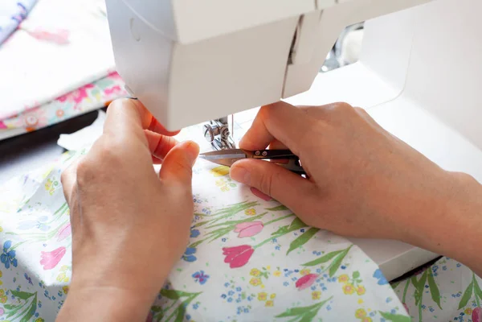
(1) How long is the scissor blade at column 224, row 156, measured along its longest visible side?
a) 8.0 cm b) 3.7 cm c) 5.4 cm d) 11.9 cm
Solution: b)
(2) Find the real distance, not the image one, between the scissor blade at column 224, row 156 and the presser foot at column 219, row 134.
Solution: 2.1 cm.
